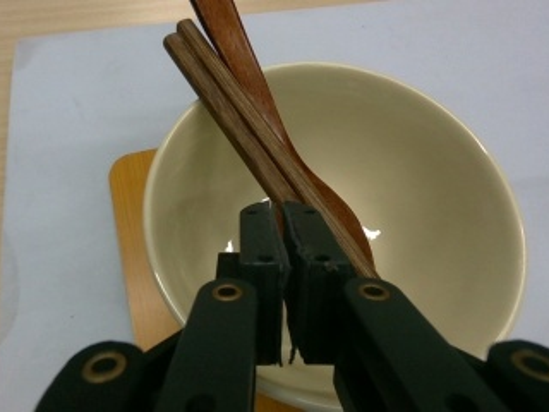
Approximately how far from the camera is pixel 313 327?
7.8 centimetres

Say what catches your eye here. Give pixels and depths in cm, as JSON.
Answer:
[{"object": "chopsticks", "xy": [227, 95], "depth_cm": 12.7}, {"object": "bowl", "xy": [431, 172], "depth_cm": 15.4}, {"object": "spoon", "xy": [247, 72], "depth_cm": 13.2}]

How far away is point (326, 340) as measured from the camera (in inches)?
3.09

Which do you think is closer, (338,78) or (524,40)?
(338,78)

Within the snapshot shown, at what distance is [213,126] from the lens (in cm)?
14.0

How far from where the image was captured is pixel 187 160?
13.5 cm

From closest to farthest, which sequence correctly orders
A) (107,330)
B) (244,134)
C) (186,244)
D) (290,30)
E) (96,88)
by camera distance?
(244,134) < (186,244) < (107,330) < (96,88) < (290,30)

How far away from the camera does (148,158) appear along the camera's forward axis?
0.634 ft

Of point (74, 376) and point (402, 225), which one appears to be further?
point (402, 225)

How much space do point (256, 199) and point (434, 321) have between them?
3.41 inches

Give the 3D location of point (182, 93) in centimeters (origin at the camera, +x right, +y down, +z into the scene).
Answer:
(-5.5, -6.8, 22.1)

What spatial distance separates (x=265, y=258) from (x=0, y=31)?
0.969 ft

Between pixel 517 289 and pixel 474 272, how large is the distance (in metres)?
0.018

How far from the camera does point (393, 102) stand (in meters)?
0.150

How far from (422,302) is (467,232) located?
0.103 ft

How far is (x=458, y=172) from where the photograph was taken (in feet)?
0.472

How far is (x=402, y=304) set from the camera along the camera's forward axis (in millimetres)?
67

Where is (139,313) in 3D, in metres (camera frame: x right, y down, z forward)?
(-0.059, 0.047, 0.160)
